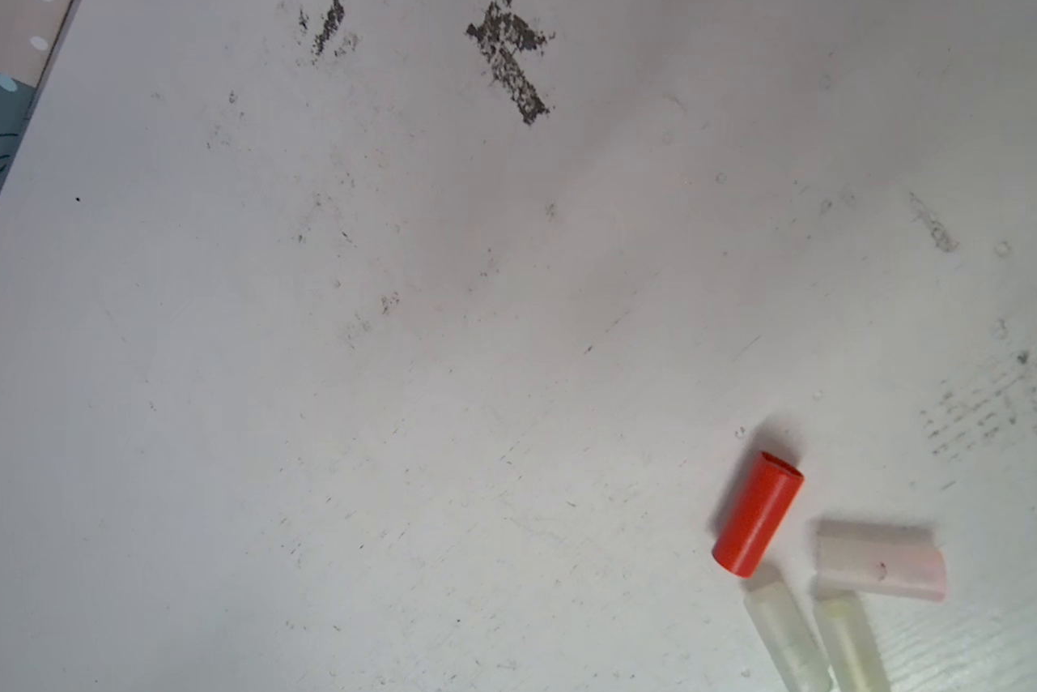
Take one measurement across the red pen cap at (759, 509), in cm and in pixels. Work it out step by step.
Real size ≈ 4.0 cm
Opposite edges: (729, 570), (784, 461)
Size in the image = sqrt((784 - 729)^2 + (570 - 461)^2) = 122 px
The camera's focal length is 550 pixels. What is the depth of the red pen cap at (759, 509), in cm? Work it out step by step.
Depth = focal length * real size / size in the image = 550 * 4.0 / 122 = 18.0 cm
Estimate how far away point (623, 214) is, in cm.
20.1
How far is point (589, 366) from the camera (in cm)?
21.2
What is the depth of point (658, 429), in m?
0.205
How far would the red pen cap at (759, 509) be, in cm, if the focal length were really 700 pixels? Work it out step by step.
Depth = focal length * real size / size in the image = 700 * 4.0 / 122 = 23.0 cm
